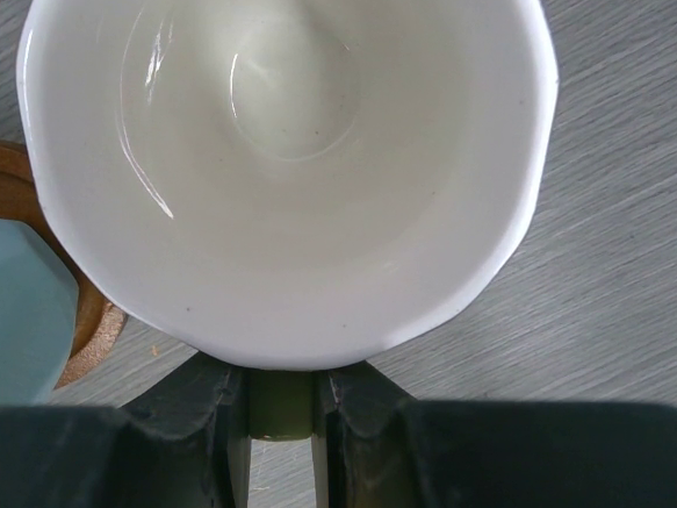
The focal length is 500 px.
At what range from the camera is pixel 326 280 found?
10.6cm

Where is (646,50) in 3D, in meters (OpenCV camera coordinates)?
(0.116, -0.077, 0.201)

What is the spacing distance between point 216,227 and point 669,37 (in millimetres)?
190

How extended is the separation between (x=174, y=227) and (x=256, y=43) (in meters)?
0.08

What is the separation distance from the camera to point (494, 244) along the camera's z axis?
95 mm

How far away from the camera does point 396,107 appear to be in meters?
0.13

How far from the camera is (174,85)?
0.405 ft

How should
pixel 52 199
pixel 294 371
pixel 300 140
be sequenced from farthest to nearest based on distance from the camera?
pixel 300 140 > pixel 294 371 > pixel 52 199

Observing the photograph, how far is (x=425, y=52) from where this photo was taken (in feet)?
0.37

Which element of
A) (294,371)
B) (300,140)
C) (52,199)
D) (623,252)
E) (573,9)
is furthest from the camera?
(623,252)

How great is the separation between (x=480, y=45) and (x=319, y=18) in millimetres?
76

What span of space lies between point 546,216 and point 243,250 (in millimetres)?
153

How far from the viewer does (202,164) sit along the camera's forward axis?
0.13 m

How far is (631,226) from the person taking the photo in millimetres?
225

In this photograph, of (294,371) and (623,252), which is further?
(623,252)

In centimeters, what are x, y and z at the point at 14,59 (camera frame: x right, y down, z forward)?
(-11.8, -7.1, 17.3)

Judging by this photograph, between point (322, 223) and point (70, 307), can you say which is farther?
point (70, 307)

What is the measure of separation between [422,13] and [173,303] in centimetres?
7.9

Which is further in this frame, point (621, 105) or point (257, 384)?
point (621, 105)

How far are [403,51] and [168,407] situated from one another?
0.307 ft

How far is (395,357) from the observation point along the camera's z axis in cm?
23.3

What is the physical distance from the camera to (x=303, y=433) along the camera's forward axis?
0.360ft

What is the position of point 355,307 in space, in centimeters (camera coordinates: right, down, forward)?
(0.3, 1.1, 10.0)
